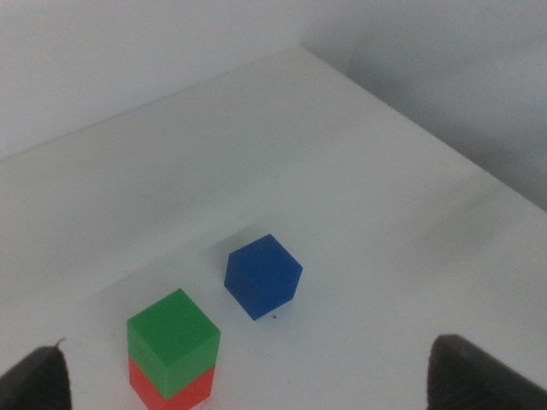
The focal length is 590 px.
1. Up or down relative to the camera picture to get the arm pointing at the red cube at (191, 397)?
down
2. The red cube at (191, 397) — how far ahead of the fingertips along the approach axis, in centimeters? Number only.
29.2
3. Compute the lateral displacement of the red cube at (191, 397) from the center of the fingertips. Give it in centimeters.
3.5 to the left
